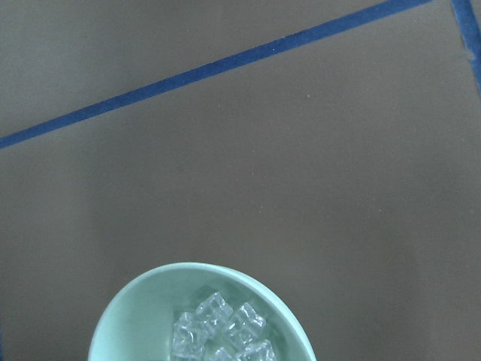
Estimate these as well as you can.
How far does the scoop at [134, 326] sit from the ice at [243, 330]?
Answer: around 69 mm
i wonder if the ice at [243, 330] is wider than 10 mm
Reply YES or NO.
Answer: YES
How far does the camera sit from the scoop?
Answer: around 217 mm
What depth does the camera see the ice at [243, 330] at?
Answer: around 224 mm
